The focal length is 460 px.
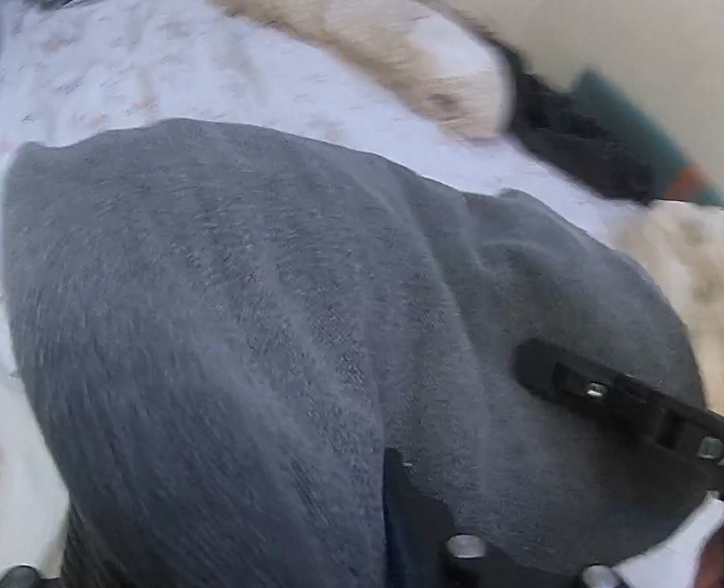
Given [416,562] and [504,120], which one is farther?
[504,120]

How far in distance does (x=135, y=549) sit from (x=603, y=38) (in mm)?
1490

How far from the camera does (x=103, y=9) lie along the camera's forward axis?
21.17 inches

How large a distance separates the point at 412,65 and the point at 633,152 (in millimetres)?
627

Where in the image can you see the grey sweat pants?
(231, 374)

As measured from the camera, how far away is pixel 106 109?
1.188 feet

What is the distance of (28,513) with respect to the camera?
13.9cm

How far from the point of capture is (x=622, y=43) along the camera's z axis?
3.304 feet

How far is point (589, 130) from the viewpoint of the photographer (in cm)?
86.9

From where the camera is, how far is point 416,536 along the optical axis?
7.6 cm

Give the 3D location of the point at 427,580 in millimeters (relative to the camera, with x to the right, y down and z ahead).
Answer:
(12, 47, 65)

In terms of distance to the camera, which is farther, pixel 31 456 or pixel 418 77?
pixel 418 77

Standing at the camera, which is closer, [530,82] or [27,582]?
[27,582]

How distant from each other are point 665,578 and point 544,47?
4.688 ft

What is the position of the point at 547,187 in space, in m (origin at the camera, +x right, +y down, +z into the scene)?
(0.329, -0.193, 0.746)

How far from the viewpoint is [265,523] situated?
6.9 cm

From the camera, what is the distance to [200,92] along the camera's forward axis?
1.494 ft

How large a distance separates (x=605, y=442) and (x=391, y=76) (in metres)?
0.72
